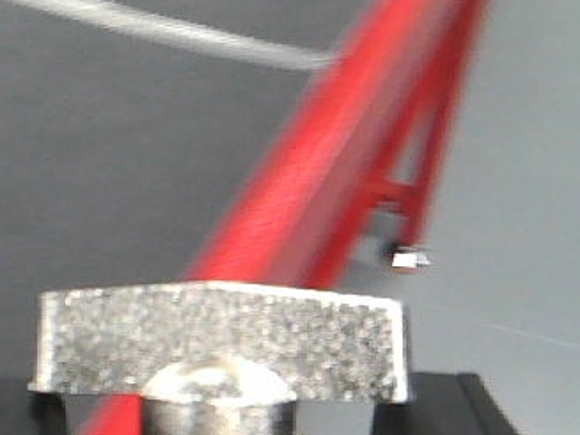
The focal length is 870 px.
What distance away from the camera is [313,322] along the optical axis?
0.368ft

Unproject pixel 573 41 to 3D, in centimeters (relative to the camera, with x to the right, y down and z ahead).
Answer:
(98.4, -61.6, 316.1)

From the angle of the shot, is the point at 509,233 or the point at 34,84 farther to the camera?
the point at 509,233

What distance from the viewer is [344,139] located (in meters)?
0.60

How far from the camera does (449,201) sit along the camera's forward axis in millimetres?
2397

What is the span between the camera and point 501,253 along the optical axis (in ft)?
7.46

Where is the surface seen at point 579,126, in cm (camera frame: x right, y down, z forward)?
(86.1, -27.4, 272.9)

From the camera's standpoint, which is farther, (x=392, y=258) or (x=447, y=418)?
(x=392, y=258)

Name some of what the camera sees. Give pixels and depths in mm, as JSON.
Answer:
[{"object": "metal valve", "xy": [220, 343], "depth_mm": 113}]

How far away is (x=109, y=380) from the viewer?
0.11 metres

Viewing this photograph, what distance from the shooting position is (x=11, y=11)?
0.69 metres

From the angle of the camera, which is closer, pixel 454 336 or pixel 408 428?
pixel 408 428

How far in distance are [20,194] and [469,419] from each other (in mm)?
457

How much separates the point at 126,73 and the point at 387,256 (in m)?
1.61

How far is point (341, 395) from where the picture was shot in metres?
0.11

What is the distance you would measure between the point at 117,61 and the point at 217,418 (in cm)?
57.1

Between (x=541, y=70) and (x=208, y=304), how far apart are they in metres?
3.04

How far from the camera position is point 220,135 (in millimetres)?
577
